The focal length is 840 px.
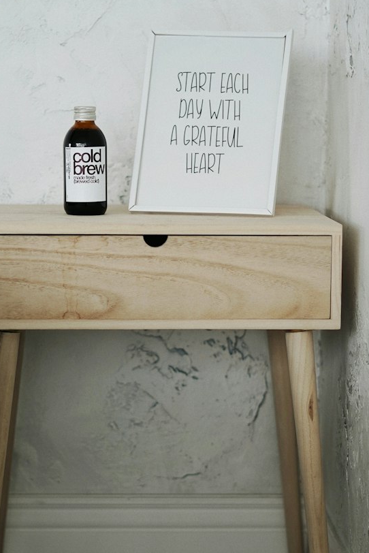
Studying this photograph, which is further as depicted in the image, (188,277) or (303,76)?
(303,76)

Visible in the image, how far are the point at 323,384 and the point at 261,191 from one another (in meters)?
0.44

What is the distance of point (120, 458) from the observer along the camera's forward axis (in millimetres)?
1631

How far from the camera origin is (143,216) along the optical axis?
1.35 meters

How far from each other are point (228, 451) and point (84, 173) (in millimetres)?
636

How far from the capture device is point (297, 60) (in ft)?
5.14

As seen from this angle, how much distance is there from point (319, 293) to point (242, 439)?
0.46 m

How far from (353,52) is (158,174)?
0.37m

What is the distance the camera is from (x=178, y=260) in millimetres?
1281

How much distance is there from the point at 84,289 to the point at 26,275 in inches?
3.5

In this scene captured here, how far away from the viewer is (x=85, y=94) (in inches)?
60.5

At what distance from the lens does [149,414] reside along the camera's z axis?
5.33 ft

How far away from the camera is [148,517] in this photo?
1623mm

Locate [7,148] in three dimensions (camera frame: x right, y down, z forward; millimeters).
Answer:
(-322, -234, 1538)

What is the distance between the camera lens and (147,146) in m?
1.41

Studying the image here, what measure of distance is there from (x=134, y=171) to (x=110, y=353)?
0.39 m

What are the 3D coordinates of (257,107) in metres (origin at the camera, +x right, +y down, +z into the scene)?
(0.12, -0.28, 1.41)

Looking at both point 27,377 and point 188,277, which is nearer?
point 188,277

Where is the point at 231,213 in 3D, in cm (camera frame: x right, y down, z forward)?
(8, -10, 138)

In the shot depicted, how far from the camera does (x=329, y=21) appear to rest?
154 cm

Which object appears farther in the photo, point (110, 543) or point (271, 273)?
point (110, 543)
